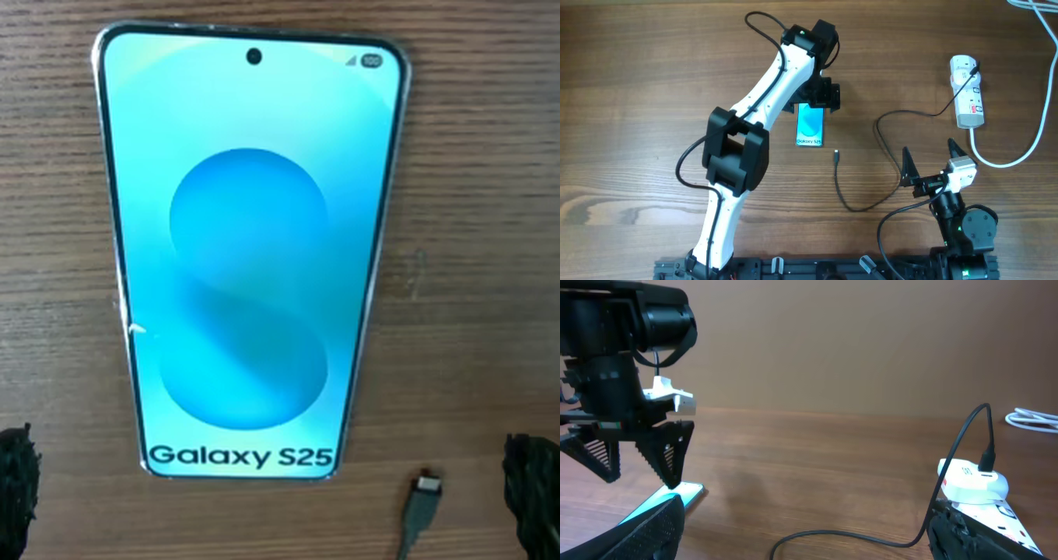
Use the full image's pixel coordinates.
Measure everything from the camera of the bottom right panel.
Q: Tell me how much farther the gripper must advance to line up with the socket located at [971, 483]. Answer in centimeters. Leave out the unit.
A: 17.7
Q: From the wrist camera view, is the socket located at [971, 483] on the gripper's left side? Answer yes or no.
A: No.
